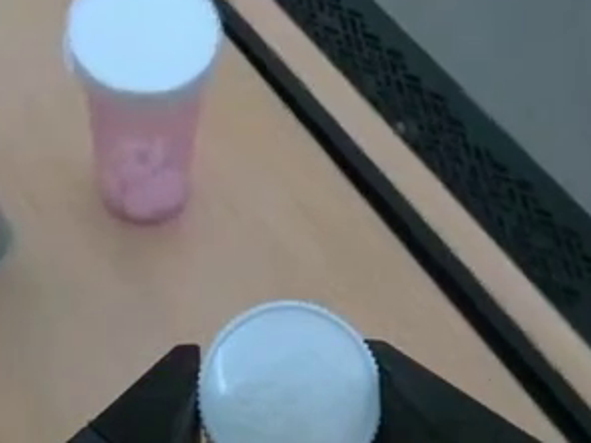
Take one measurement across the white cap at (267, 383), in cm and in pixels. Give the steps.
Actual size ≈ 2.5 cm
Opposite edges: (207, 353), (373, 437)
Size in pixels = √((373 − 207)² + (437 − 353)²) = 186 px
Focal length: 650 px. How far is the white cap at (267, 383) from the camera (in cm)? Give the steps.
Distance from the camera = focal length × actual size ÷ size in pixels = 650 × 2.5 ÷ 186 = 8.7 cm
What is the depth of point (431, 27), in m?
1.283
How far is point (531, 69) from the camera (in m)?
1.271
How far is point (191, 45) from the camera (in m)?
0.110
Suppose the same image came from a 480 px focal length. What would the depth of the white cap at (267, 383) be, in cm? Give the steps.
Distance from the camera = focal length × actual size ÷ size in pixels = 480 × 2.5 ÷ 186 = 6.5 cm
